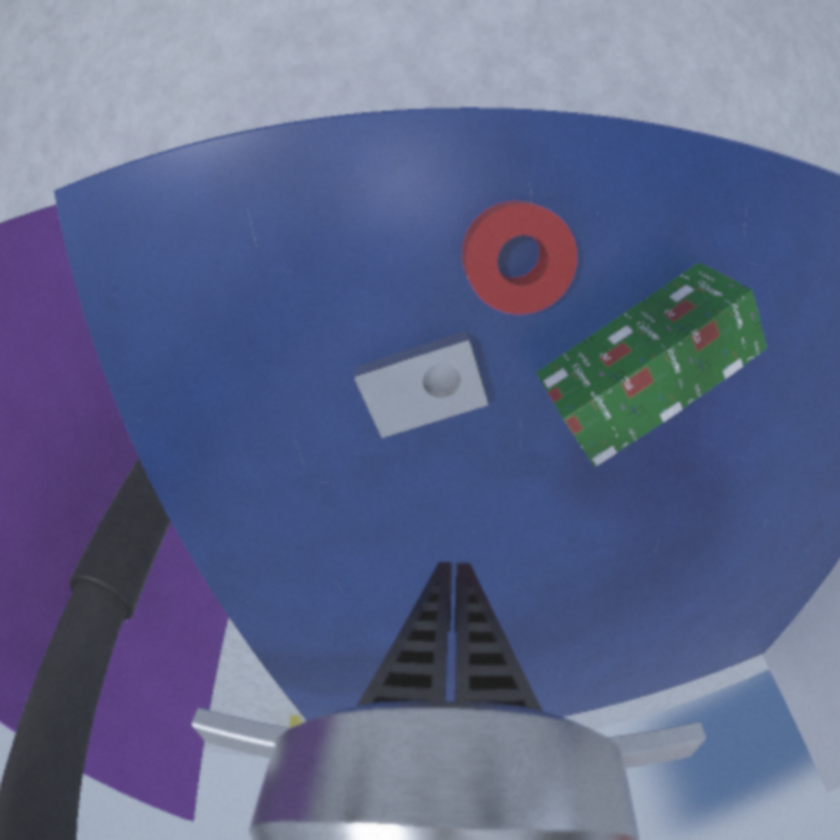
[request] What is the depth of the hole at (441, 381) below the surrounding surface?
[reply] 1.1 cm
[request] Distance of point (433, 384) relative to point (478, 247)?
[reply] 10.1 cm
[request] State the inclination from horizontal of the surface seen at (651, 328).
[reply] 90 degrees
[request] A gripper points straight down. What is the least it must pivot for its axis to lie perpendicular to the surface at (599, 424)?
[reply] 0 degrees
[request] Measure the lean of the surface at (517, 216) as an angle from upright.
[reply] 89 degrees
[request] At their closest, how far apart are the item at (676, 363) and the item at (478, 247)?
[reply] 4.7 cm
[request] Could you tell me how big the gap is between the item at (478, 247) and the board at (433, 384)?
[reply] 2.7 cm
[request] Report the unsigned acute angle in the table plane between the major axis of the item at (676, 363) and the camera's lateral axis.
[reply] 38 degrees
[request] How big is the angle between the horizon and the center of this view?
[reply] 57 degrees
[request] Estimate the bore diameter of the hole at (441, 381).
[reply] 2.5 cm
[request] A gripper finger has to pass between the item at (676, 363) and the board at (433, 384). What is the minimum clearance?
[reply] 3.9 cm
